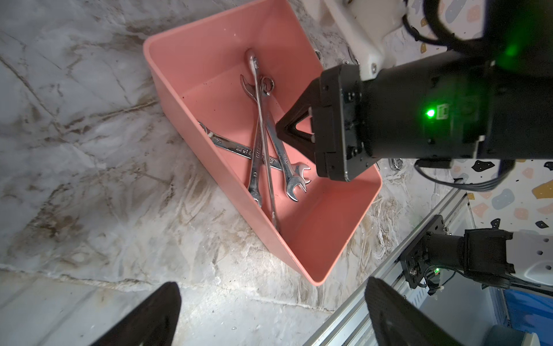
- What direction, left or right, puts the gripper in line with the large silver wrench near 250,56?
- Left
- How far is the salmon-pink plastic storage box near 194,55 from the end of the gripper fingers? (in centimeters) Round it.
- 19 cm
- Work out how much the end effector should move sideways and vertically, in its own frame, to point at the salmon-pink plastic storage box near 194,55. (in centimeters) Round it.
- 7 cm left and 10 cm up
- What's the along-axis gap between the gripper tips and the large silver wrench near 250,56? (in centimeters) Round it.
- 22 cm
